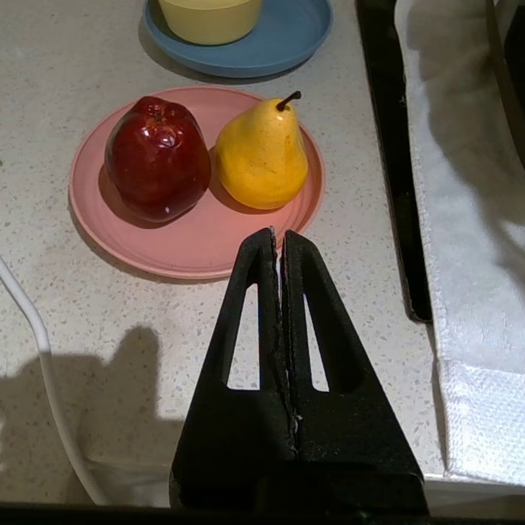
Q1. In the camera image, the red apple at (158,166) is present on which side of the yellow pear at (262,165): right or left?
A1. Left

Q2. To separate the red apple at (158,166) from the yellow pear at (262,165) by inserting the gripper between them, on which side of the yellow pear at (262,165) does it enter in the image, left or right?
A2. Left

